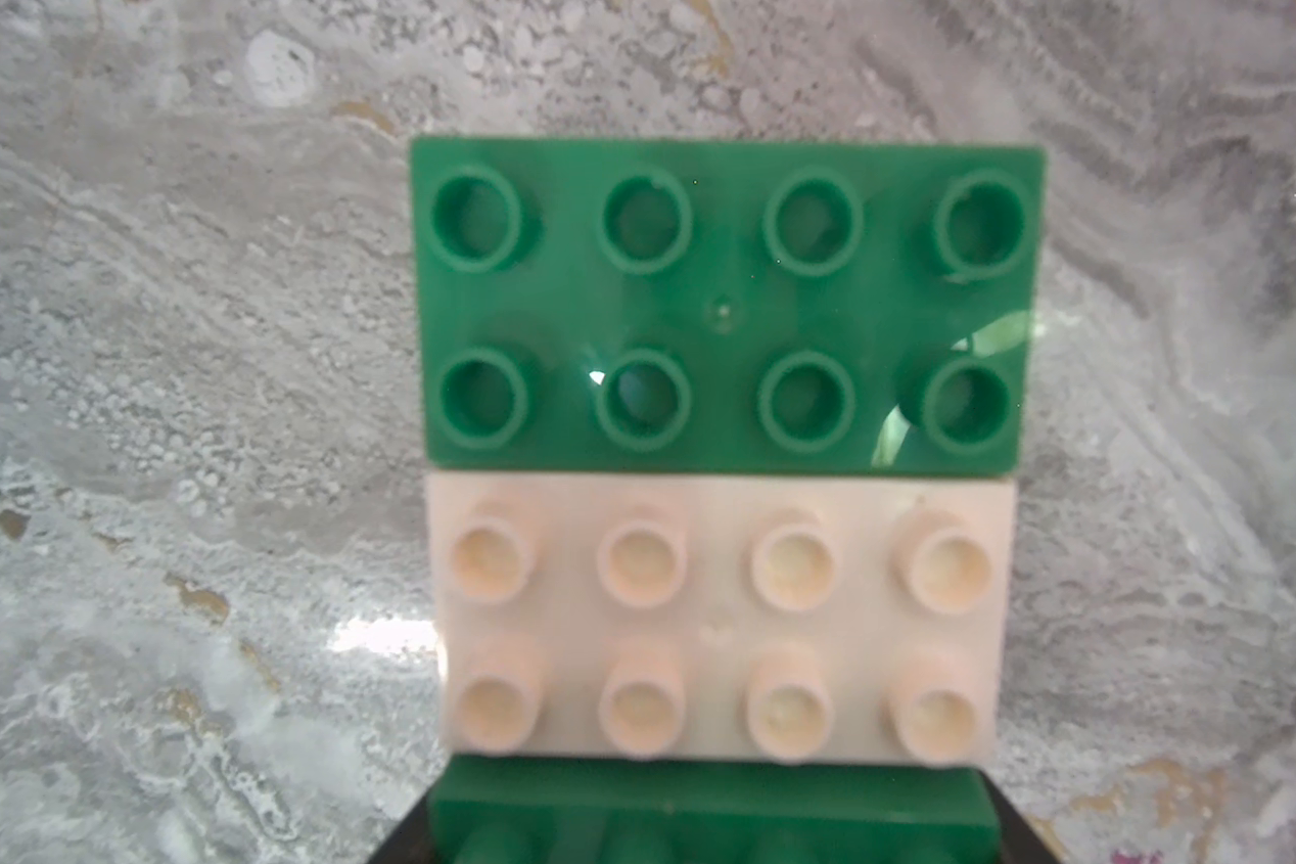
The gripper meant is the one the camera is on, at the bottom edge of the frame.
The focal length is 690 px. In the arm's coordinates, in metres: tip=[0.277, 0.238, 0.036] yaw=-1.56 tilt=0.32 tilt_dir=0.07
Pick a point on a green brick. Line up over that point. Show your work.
Green brick: at (581, 859)
Going straight down, the gripper lands at: (705, 811)
Offset right in the picture ≈ -0.014 m
Offset up in the picture ≈ 0.008 m, ignoring height (the point only appears below the landing spot because of the viewpoint)
Picture right, in the arm's axes = (cos(yaw), sin(yaw)) = (cos(-1.56), sin(-1.56)) = (0.011, -1.000)
Picture up, in the arm's axes = (-sin(yaw), cos(yaw)) = (1.000, 0.011)
Move = offset right × picture right + offset up × picture up = -0.014 × (0.011, -1.000) + 0.008 × (1.000, 0.011) = (0.008, 0.014) m
Goal = tip + move = (0.277, 0.238) + (0.008, 0.014) = (0.285, 0.252) m
Length of the move = √(0.008² + 0.014²) = 0.016 m
Lined up to begin with (within 0.02 m)? 0.016 < 0.02, so yes
